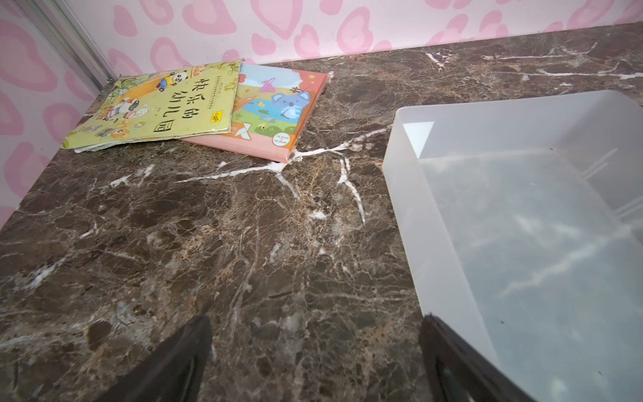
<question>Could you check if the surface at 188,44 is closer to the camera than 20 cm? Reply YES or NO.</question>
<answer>NO</answer>
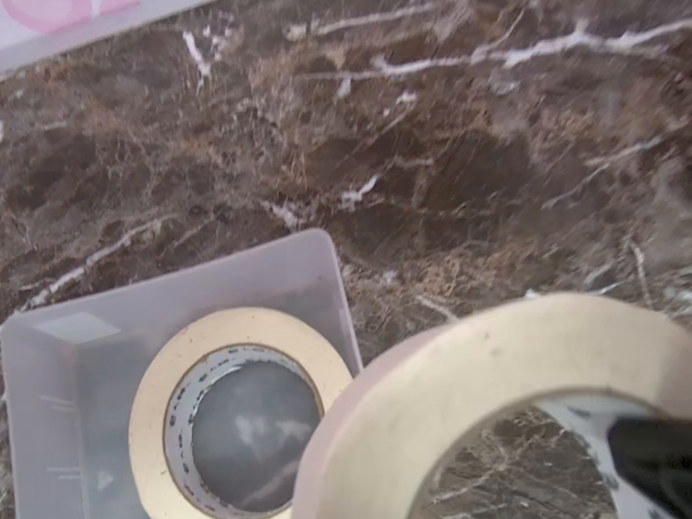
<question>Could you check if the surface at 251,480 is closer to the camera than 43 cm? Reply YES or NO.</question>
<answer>YES</answer>
